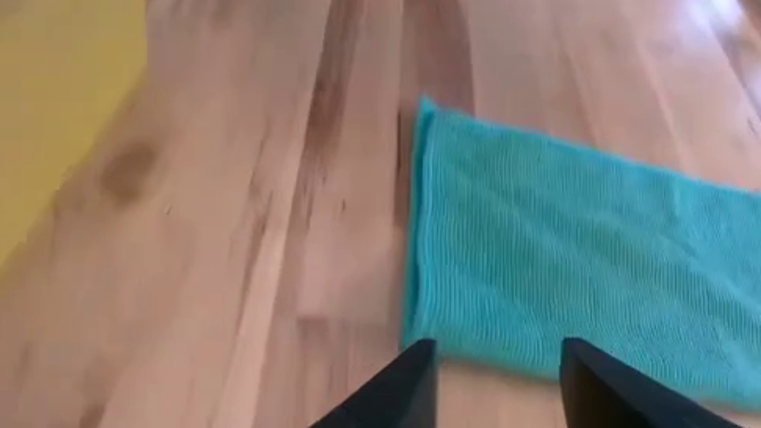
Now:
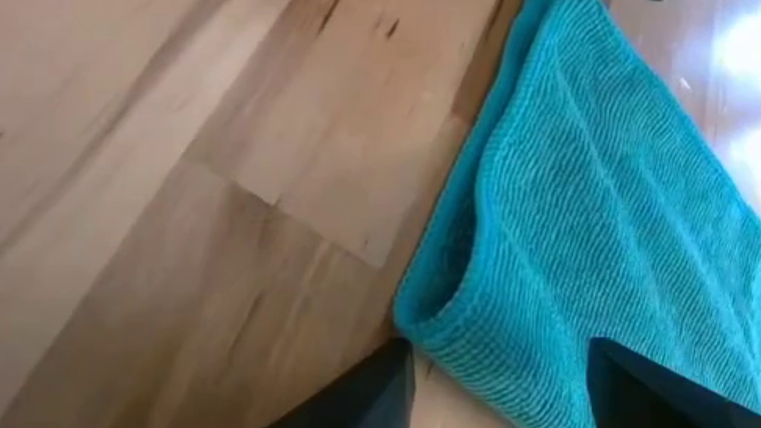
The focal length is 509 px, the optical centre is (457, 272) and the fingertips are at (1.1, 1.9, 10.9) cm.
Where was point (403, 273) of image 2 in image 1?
[401, 319]
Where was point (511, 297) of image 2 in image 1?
[457, 303]
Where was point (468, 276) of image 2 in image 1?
[420, 305]
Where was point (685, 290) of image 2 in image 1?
[606, 244]
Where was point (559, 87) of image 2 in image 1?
[451, 174]
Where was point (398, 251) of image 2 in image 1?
[394, 309]
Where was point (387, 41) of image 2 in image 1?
[343, 213]
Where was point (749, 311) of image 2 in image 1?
[680, 230]
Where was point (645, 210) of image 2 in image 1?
[553, 211]
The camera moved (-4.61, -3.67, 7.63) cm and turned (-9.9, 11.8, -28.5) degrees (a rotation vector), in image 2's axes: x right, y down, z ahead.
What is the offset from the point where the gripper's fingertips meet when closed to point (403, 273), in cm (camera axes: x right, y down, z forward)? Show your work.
In image 1: (401, 319)
Lens distortion: small
Without the rotation = (401, 319) rotated by (9.9, -11.8, 28.5) degrees = (300, 174)
Shift in x = 300 − 403 = -103 px
Pixels from centre = 300 − 457 = -157 px
Depth = (focal length × move right − pixels from centre × move ahead) / shift = (509 × (-4.61) − (-157) × 7.63) / (-103) = (-2346.49 − (-1197.91)) / (-103) = -1148.58 / (-103) = 11.2 cm
Right of the camera = (x − centre x) × depth / focal length = (403 − 457) × 11.2 / 509 = -1.2 cm
Down from the camera = (y − centre y) × depth / focal length = (273 − 272) × 11.2 / 509 = 0.0 cm
Offset = (right, down, depth) − fingertips = (-1.2, 0.0, 11.2) − (1.1, 1.9, 10.9) = (-2.3, -1.9, 0.3) cm
Between the fingers? maybe
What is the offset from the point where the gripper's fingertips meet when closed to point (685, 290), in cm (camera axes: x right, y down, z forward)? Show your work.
In image 1: (606, 244)
Lens distortion: small
Without the rotation = (606, 244) rotated by (9.9, -11.8, 28.5) degrees = (519, 208)
Shift in x = 519 − 685 = -166 px
Pixels from centre = 519 − 457 = 62 px
Depth = (focal length × move right − pixels from centre × move ahead) / shift = (509 × (-4.61) − 62 × 7.63) / (-166) = (-2346.49 − 473.06) / (-166) = -2819.55 / (-166) = 17.0 cm
Right of the camera = (x − centre x) × depth / focal length = (685 − 457) × 17.0 / 509 = 7.6 cm
Down from the camera = (y − centre y) × depth / focal length = (290 − 272) × 17.0 / 509 = 0.6 cm
Offset = (right, down, depth) − fingertips = (7.6, 0.6, 17.0) − (1.1, 1.9, 10.9) = (6.5, -1.3, 6.1) cm
Between the fingers? no
